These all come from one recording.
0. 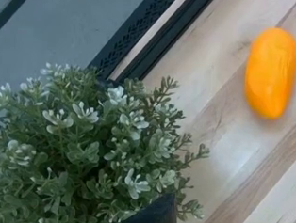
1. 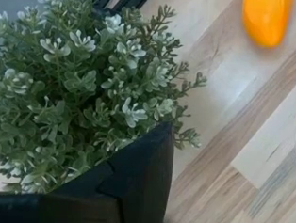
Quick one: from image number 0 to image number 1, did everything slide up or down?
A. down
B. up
B
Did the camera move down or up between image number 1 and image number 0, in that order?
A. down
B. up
B
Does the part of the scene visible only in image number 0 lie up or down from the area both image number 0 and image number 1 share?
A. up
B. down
A
